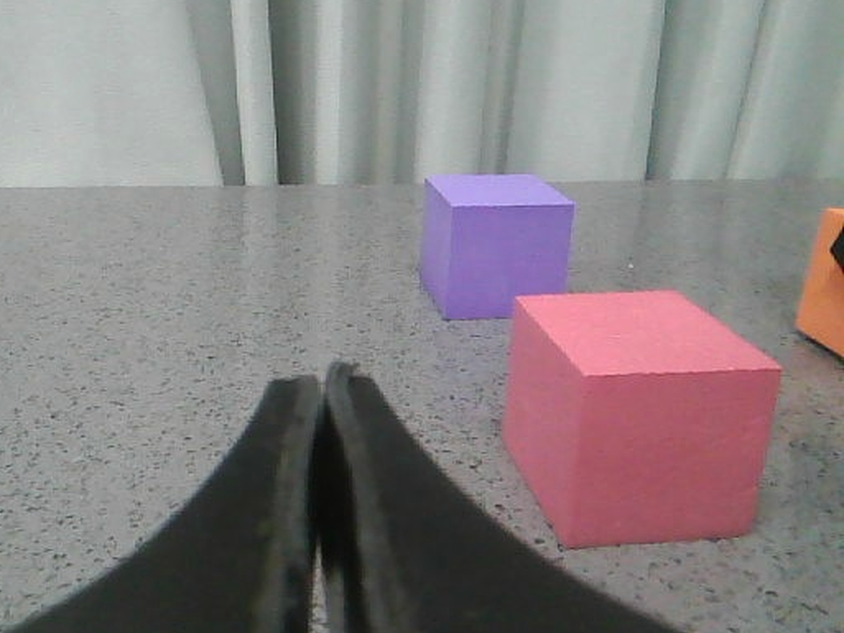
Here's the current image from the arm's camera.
Query: To grasp the pinkish-red block @ [637, 418], what opening width is needed? No need to be exact.
Result: around 3 in
Query: Checking: how far is the rough-textured orange block @ [820, 319] from my camera right now? No need to be exact.
Result: around 15 in
Query: The purple cube: how wide? No need to be exact.
Result: around 3 in
Query: The purple cube or the pinkish-red block @ [637, 418]: which one is farther away from the camera?
Result: the purple cube
